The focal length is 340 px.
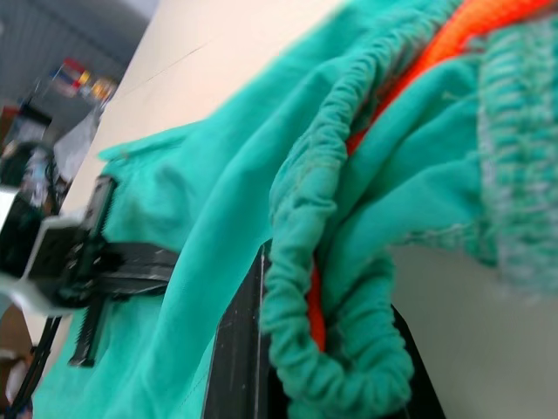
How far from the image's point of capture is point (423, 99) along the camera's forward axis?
6.3cm

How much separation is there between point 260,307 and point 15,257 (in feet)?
0.621

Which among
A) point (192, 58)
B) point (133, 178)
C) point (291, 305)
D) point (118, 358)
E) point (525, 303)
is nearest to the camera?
point (291, 305)

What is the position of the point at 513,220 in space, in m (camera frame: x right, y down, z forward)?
(0.050, 0.002, 0.072)

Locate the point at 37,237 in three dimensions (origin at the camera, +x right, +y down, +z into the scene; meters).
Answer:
(-0.137, 0.016, 0.189)

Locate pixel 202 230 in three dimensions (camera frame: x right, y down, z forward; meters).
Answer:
(-0.026, 0.007, 0.116)

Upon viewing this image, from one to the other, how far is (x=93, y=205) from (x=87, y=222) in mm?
12

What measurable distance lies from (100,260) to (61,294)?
2.8 cm

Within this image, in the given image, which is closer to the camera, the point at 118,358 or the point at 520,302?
the point at 520,302

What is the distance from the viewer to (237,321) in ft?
0.204

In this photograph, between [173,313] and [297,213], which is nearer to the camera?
[297,213]

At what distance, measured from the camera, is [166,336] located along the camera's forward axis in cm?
11.7

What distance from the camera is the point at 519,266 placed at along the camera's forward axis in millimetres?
74

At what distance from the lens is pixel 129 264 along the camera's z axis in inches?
7.29

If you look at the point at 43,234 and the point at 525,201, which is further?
the point at 43,234

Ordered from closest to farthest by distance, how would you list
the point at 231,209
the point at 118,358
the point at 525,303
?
1. the point at 525,303
2. the point at 231,209
3. the point at 118,358

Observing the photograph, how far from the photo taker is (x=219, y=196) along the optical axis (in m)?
0.117

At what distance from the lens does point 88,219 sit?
204 millimetres

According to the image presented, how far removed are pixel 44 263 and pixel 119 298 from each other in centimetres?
4.5

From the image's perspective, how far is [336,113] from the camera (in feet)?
0.215

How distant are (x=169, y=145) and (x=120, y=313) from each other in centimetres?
12.2

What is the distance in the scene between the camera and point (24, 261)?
0.621ft
